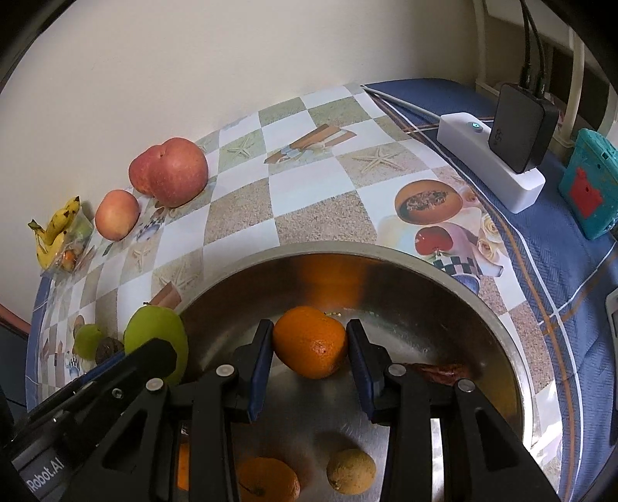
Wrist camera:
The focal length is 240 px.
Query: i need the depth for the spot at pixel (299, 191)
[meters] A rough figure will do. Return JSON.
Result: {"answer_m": 0.18}
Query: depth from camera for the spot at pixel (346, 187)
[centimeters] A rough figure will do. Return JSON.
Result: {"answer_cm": 17}
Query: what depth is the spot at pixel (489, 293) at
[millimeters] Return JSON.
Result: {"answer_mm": 116}
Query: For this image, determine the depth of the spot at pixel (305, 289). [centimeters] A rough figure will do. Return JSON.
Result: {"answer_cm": 14}
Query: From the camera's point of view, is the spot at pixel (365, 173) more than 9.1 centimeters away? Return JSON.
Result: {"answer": true}
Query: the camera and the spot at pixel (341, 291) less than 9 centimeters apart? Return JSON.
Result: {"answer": false}
